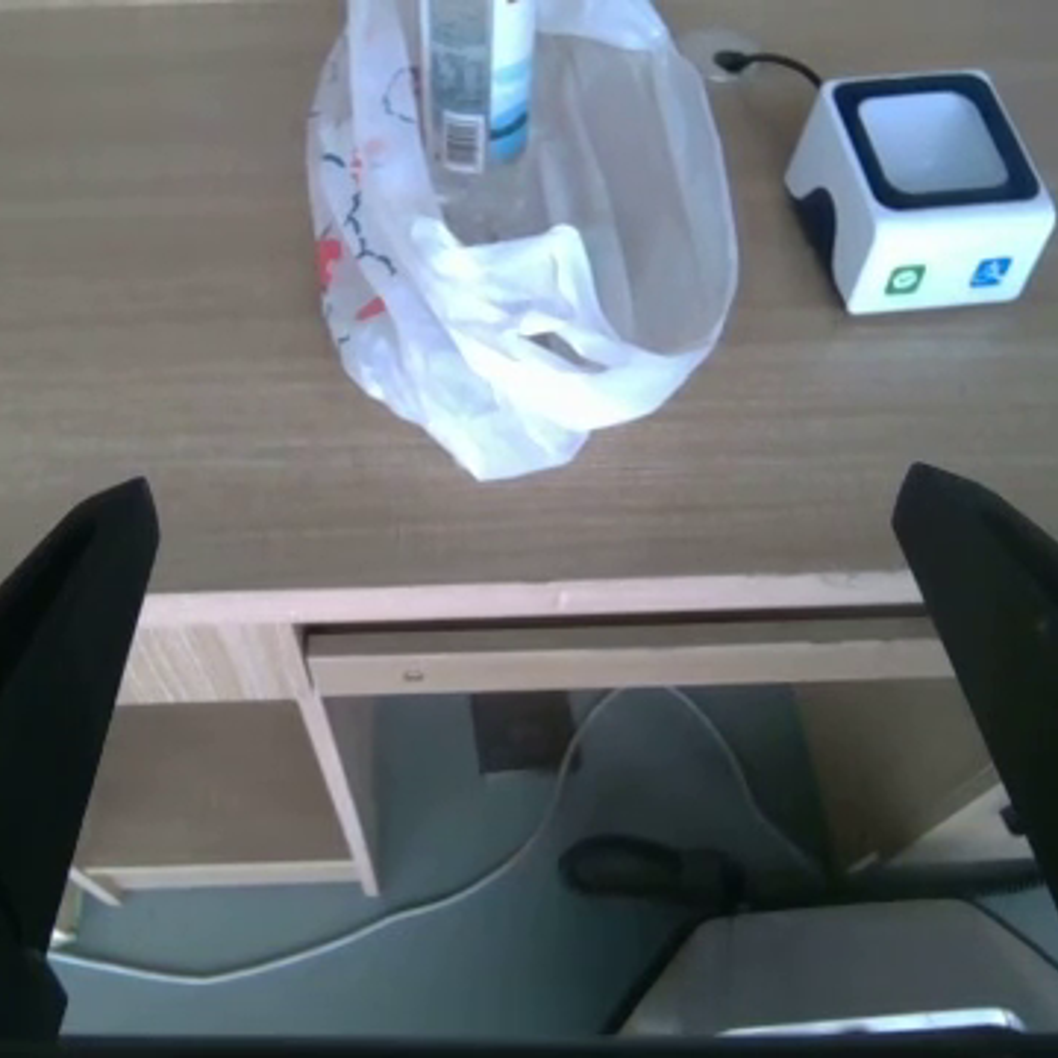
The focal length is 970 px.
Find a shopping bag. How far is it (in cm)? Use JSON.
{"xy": [521, 251], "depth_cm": 33.9}
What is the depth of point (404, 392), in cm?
43.0
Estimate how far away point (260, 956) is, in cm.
97.7
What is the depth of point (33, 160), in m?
0.569
